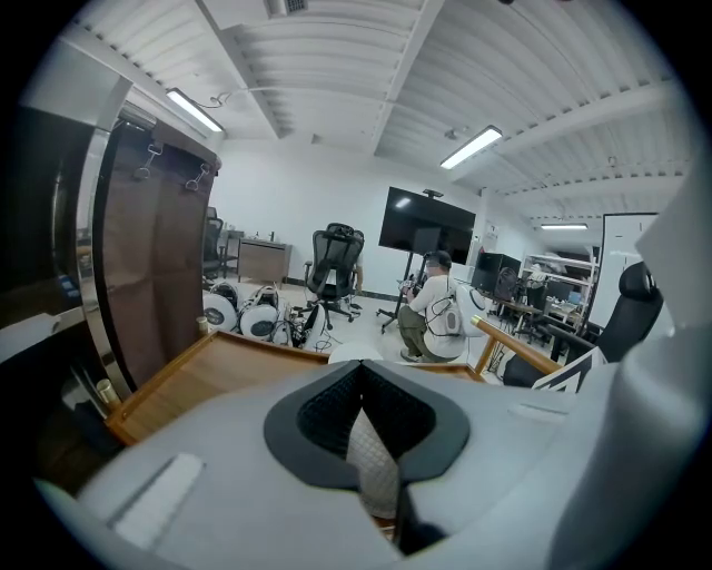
The point at 318,188 has a depth from the camera of 2.80 m.
The point at 362,294 has a depth from the camera of 3.20 m.
The point at 286,241 has a depth from the camera of 2.87 m.
The point at 275,311 has a depth from the camera of 1.18 m.
The point at 294,200 has a depth from the camera of 2.78 m.
The point at 477,194 has a depth from the camera of 3.19 m.
In camera coordinates, the point at 327,333 has a depth of 1.69 m.
The real-world distance between the point at 286,241 and the point at 318,188 is approximately 1.12 m.
